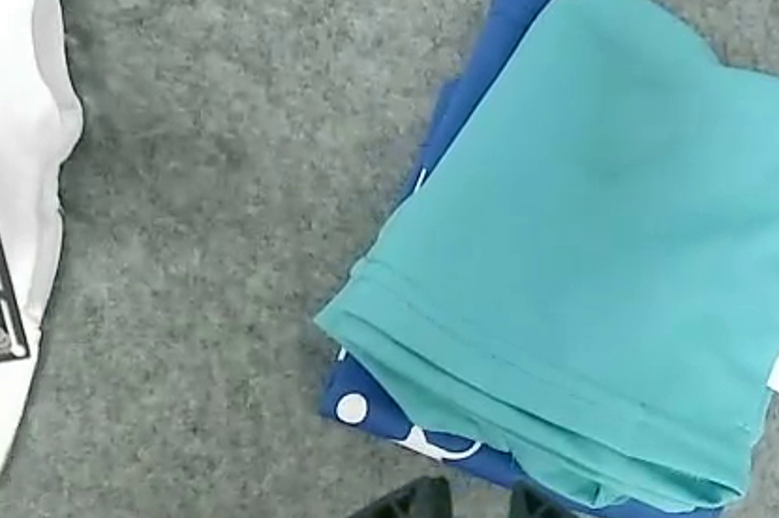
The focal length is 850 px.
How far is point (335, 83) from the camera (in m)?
0.296
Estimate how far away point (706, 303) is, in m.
0.288
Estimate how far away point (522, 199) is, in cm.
27.8
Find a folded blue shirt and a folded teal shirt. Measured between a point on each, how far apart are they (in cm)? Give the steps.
Folded blue shirt: pixel (438, 425), depth ≈ 27.4 cm
Folded teal shirt: pixel (605, 291), depth ≈ 28.1 cm
Offset in the image plane ≈ 7.0 cm
Depth offset = 28.1 - 27.4 = 0.7 cm
Total distance = √(offset in the image plane² + depth offset²) = √(7.0² + 0.7²) = 7.0 cm
